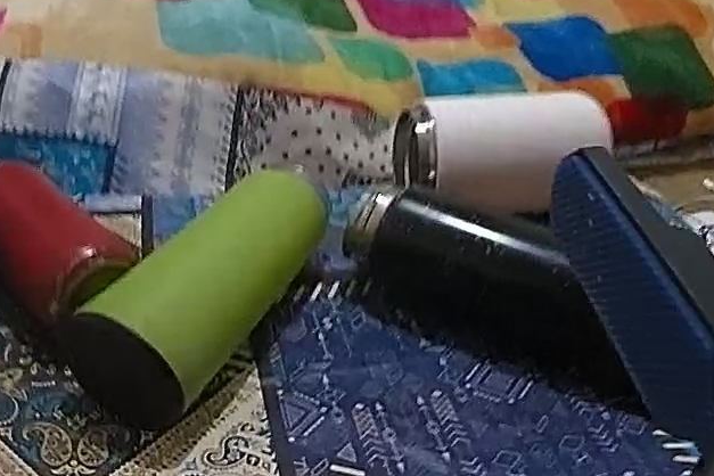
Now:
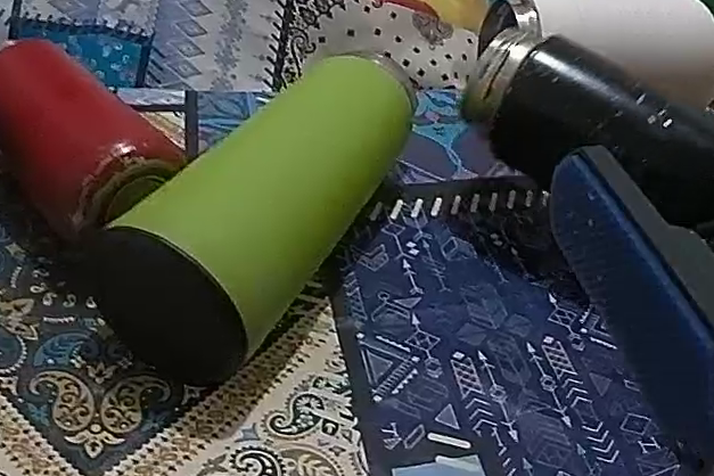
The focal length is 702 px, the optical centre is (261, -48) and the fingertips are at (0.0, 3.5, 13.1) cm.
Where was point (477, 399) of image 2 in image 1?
[372, 439]
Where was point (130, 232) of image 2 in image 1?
[94, 316]
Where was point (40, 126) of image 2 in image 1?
[20, 234]
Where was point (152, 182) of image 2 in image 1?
[111, 276]
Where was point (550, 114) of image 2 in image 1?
[414, 243]
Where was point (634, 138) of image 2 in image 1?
[485, 260]
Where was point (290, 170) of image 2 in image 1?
[218, 265]
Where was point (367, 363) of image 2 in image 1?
[284, 413]
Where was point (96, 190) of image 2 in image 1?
[67, 284]
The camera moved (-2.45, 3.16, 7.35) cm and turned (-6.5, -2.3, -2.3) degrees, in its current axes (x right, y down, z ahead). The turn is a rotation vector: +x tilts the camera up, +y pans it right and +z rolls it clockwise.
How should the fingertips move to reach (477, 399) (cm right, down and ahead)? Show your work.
Match in image 1: (372, 439)
Lens distortion: too large to triangulate
Depth ≈ 20.4 cm
Right of the camera ≈ 7.7 cm
Down from the camera ≈ 15.9 cm
From the fingertips = (right, down, depth) − fingertips = (7.7, 15.9, 20.4) − (0.0, 3.5, 13.1) = (7.7, 12.4, 7.3) cm
Would closing now pinch that exact spot? no
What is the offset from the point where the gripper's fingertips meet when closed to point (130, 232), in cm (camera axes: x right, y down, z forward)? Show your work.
Match in image 1: (94, 316)
Lens distortion: too large to triangulate
Depth ≈ 20.4 cm
Right of the camera ≈ -4.1 cm
Down from the camera ≈ 8.8 cm
From the fingertips = (right, down, depth) − fingertips = (-4.1, 8.8, 20.4) − (0.0, 3.5, 13.1) = (-4.1, 5.3, 7.3) cm
Would closing now pinch that exact spot? no
